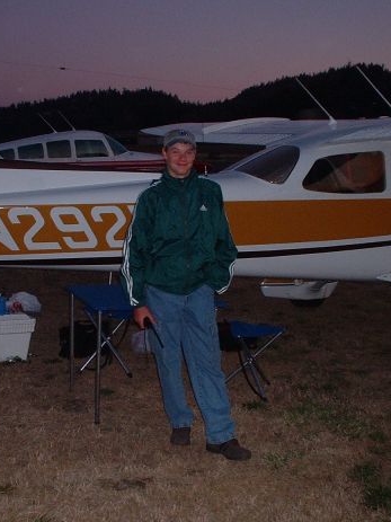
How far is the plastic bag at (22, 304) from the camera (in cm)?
708.2
